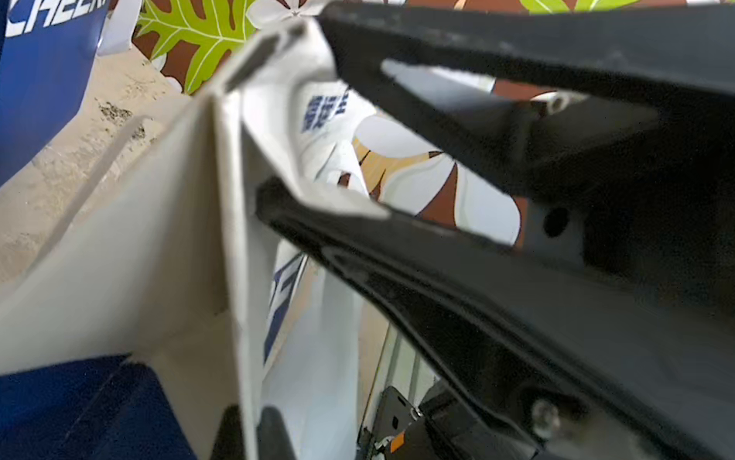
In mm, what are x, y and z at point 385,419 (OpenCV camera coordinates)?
(9, 151, 500)

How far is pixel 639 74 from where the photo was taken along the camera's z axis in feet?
0.297

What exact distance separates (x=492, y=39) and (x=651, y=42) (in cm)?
2.4

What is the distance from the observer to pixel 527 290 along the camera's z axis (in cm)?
8.2

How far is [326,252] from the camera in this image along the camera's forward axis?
96mm

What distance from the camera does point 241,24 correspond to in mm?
698

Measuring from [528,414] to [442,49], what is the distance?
6.6 cm

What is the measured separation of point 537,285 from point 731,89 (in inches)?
1.68

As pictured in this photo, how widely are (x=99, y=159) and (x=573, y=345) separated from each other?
47.4 cm

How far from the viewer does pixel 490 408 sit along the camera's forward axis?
11.8 cm

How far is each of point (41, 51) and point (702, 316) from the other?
30.2cm

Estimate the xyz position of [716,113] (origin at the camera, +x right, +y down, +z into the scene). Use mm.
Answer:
(55, -19, 97)

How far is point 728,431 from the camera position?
80 mm

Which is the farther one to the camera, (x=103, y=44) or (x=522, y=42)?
(x=103, y=44)

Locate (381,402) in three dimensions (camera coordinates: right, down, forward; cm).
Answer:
(0.5, 14.3, 51.8)

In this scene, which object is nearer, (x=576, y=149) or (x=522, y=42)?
(x=522, y=42)

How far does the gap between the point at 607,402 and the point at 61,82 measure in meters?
0.337

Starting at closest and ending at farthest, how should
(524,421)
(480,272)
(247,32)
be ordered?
(480,272)
(524,421)
(247,32)

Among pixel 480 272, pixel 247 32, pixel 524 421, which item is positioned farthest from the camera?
pixel 247 32

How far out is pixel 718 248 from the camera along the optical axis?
0.106 meters

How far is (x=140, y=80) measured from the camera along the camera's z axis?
2.004 feet

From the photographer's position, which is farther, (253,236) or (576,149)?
(576,149)

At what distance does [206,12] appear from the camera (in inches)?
27.63
